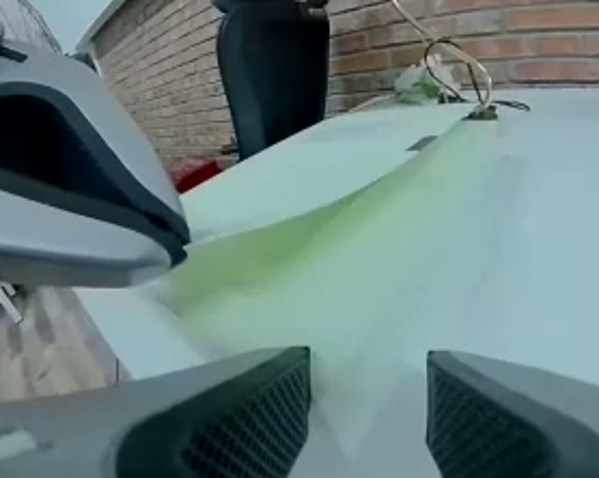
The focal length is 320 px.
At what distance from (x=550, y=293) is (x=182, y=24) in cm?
160.6

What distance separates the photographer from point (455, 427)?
0.089 m

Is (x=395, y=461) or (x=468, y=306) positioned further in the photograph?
(x=468, y=306)

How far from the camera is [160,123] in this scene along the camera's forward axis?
185.9cm

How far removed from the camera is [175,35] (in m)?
1.318

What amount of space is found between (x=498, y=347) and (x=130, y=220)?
18.5 centimetres

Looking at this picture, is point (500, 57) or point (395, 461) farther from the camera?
point (500, 57)

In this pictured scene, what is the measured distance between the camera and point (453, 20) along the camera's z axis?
0.595 meters

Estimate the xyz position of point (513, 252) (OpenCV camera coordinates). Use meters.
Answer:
(0.157, 0.015, 0.209)

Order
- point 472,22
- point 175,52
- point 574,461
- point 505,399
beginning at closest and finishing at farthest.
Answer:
point 574,461 → point 505,399 → point 472,22 → point 175,52

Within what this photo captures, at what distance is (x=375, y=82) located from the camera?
0.829 m

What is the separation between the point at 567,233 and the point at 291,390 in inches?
9.38

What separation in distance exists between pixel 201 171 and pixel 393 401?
4.904 ft

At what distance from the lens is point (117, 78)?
1.984 m

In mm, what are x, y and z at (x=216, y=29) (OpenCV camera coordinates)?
(-356, -800, 1129)

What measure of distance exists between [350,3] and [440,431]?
3.134 ft

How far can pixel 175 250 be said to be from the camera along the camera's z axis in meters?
0.114

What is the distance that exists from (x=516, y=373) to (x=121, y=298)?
0.334m

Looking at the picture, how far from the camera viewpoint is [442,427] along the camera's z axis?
9.8 centimetres

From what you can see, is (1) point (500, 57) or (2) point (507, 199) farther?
(1) point (500, 57)

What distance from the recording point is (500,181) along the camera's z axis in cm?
29.0

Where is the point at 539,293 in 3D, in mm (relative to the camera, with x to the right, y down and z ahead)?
(150, 40, 173)

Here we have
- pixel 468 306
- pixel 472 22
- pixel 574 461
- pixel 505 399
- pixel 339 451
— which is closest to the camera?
pixel 574 461
